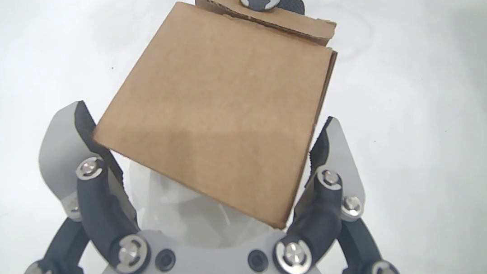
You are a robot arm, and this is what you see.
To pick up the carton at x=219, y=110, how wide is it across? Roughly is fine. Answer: 9 centimetres
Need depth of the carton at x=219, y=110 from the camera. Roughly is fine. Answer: 9 centimetres
